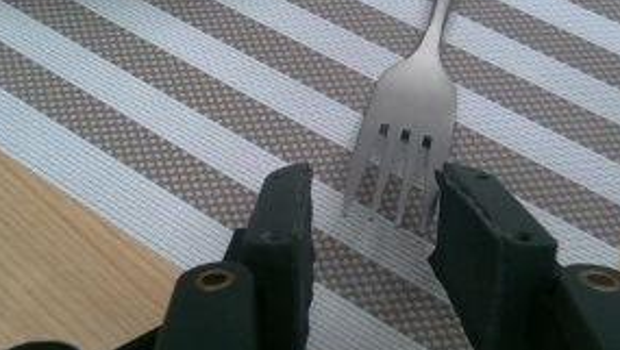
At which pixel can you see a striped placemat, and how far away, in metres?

(199, 57), 0.14 m

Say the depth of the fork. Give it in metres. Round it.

roughly 0.12 m

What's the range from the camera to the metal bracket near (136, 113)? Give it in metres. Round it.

can't see any metal bracket

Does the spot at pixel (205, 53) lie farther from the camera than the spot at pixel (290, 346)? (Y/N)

Y

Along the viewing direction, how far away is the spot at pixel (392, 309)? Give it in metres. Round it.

roughly 0.11 m

